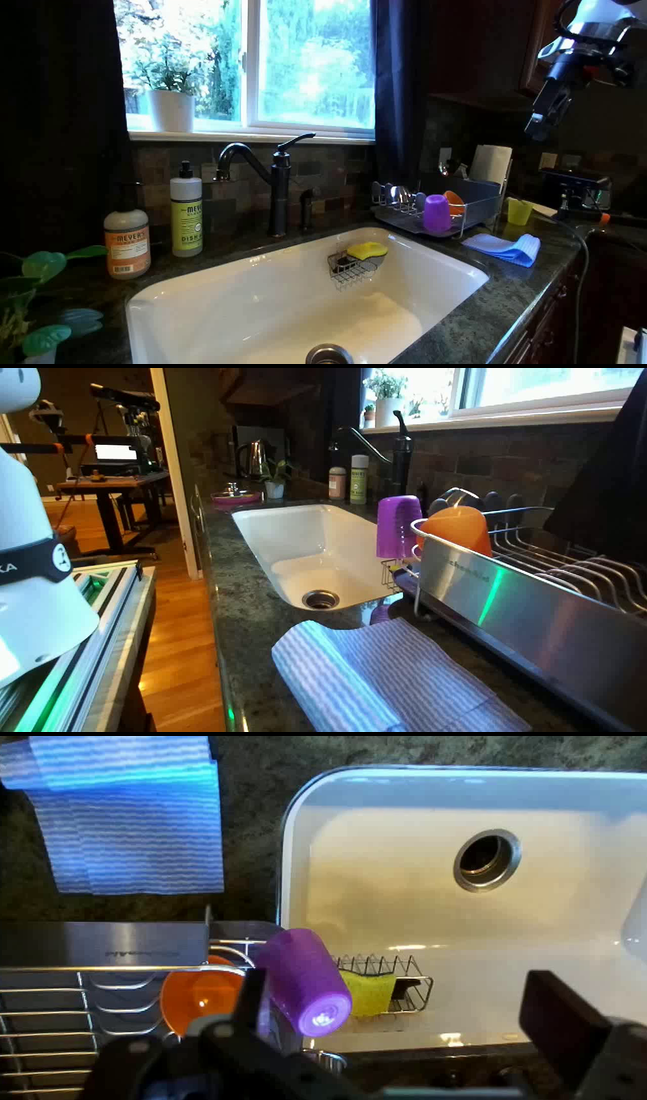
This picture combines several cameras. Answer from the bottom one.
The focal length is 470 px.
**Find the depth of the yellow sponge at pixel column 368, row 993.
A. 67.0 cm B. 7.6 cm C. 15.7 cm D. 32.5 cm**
A

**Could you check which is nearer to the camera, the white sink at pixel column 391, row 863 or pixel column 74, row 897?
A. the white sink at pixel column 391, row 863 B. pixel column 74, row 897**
B

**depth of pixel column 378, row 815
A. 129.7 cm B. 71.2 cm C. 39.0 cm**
B

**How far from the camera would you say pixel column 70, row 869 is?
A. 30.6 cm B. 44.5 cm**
B

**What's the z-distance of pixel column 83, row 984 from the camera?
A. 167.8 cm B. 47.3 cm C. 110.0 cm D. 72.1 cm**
B

